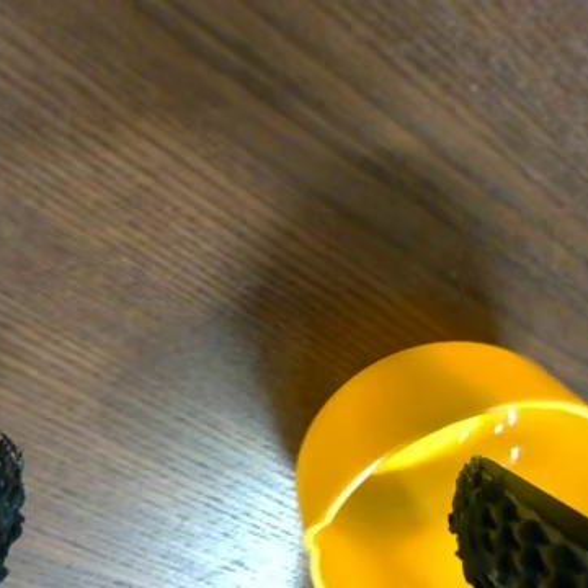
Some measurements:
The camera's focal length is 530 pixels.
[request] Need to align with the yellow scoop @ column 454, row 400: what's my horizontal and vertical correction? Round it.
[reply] Shift it 4 cm to the right and 2 cm up.
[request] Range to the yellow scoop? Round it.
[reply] About 9 cm from the camera.
